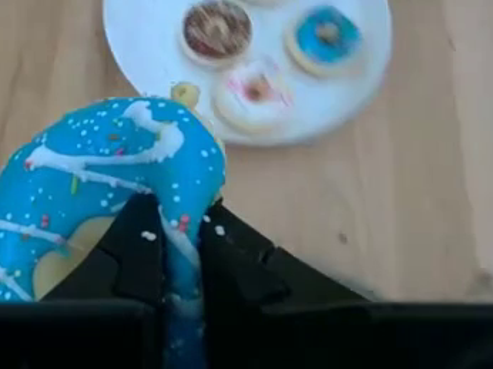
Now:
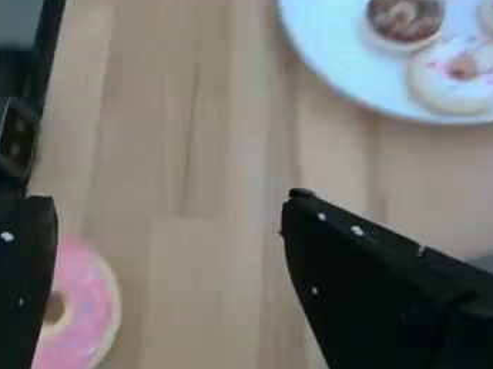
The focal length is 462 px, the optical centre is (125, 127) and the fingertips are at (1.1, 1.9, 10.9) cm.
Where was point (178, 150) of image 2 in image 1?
out of view
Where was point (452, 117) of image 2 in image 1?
[243, 137]
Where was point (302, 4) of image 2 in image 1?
[127, 6]
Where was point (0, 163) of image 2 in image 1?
out of view
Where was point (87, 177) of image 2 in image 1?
out of view
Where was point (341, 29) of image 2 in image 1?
[163, 36]
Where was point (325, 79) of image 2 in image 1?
[133, 88]
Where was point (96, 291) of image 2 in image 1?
out of view
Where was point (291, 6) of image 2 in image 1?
[112, 8]
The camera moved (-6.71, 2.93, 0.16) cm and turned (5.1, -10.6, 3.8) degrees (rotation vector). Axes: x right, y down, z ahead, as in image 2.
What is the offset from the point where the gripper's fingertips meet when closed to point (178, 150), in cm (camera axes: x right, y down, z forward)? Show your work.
Match in image 1: out of view, so can't triangulate
Estimated depth ≈ 31.2 cm
Right of the camera = (x − centre x) × depth / focal length = (178 − 125) × 31.2 / 462 = 3.6 cm
Down from the camera = (y − centre y) × depth / focal length = (150 − 127) × 31.2 / 462 = 1.6 cm
Offset = (right, down, depth) − fingertips = (3.6, 1.6, 31.2) − (1.1, 1.9, 10.9) = (2.5, -0.3, 20.3) cm
If I closed now, would that point be between the fingertips? no
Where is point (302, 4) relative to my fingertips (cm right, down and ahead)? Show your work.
Match in image 1: (127, 6)
Lens distortion: small
With the camera's turn undone = (127, 6) rotated by (-5.1, 10.6, -3.8) degrees = (206, 45)
Shift in x = 206 − 302 = -96 px
Pixels from centre = 206 − 125 = 81 px
Depth = (focal length × move right − pixels from centre × move ahead) / shift = (462 × (-6.71) − 81 × 0.16) / (-96) = (-3100.02 − 12.96) / (-96) = -3112.98 / (-96) = 32.4 cm
Right of the camera = (x − centre x) × depth / focal length = (302 − 125) × 32.4 / 462 = 12.4 cm
Down from the camera = (y − centre y) × depth / focal length = (4 − 127) × 32.4 / 462 = -8.6 cm
Offset = (right, down, depth) − fingertips = (12.4, -8.6, 32.4) − (1.1, 1.9, 10.9) = (11.3, -10.5, 21.5) cm
If I closed now, would that point be between the fingertips? no
